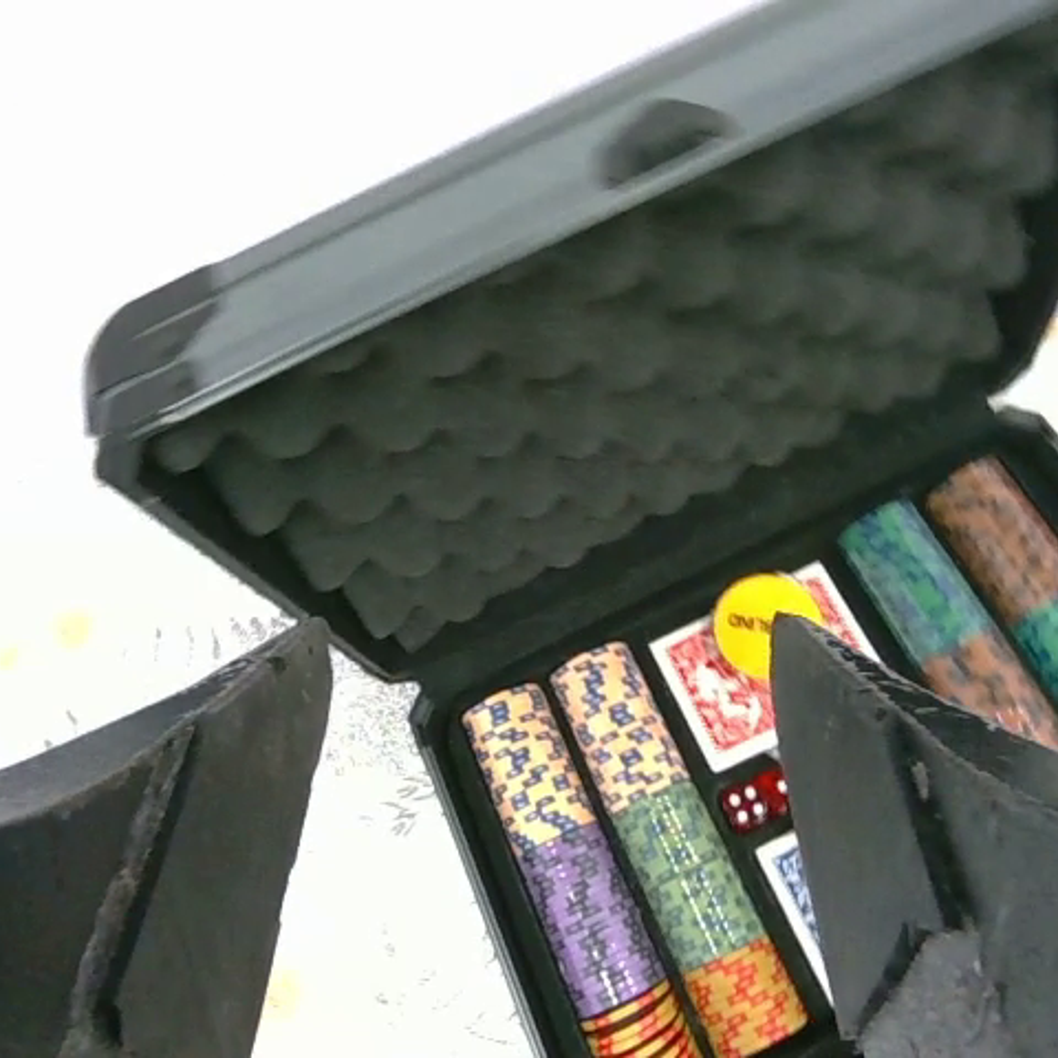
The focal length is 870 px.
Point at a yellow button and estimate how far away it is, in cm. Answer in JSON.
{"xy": [746, 611], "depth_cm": 39.2}
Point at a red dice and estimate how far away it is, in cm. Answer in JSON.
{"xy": [750, 803], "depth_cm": 37.6}
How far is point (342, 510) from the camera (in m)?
0.284
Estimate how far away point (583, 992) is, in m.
0.344
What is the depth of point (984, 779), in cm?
7.9
